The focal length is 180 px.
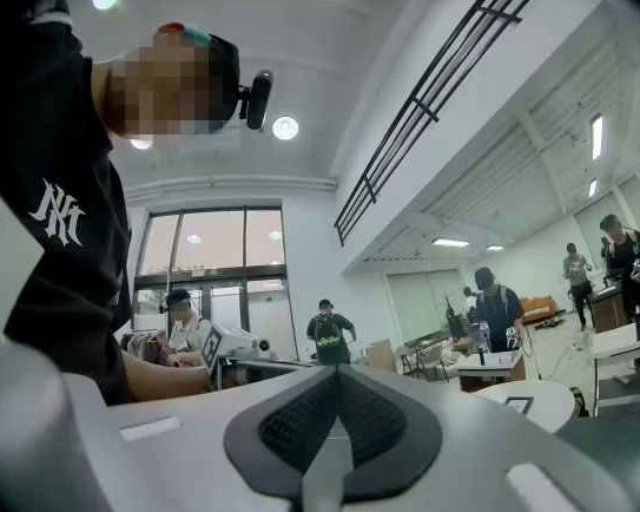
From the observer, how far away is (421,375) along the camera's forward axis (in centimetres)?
276.8

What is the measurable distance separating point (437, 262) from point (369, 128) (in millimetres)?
4323

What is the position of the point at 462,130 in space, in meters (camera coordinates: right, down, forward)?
(1.270, -1.204, 1.185)

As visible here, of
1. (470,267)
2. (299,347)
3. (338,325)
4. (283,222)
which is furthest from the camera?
(470,267)

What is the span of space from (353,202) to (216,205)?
331.3cm

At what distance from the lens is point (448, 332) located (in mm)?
4064

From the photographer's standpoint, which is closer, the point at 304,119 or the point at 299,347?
the point at 299,347

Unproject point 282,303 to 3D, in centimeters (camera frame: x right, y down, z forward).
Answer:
(-80.6, 99.7, 364.0)

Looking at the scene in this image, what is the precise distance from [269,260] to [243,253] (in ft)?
1.984

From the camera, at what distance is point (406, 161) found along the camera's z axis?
1953 mm

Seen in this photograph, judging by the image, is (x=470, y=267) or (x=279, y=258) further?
(x=470, y=267)

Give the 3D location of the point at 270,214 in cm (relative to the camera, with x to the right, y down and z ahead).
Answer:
(-127.7, -108.6, 453.0)

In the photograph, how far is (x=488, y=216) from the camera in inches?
110.87

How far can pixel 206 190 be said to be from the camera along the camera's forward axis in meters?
3.867

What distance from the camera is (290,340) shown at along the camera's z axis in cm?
332.9

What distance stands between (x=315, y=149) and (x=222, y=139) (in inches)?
89.53

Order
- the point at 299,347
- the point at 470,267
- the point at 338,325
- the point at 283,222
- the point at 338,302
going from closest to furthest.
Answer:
the point at 338,325, the point at 299,347, the point at 338,302, the point at 283,222, the point at 470,267

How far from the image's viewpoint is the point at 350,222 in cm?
376.6

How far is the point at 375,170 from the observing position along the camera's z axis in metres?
2.775

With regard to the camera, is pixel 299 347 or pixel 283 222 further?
pixel 283 222

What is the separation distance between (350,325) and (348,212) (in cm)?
238.9

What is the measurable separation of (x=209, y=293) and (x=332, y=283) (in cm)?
261.6

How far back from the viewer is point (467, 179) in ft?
6.250
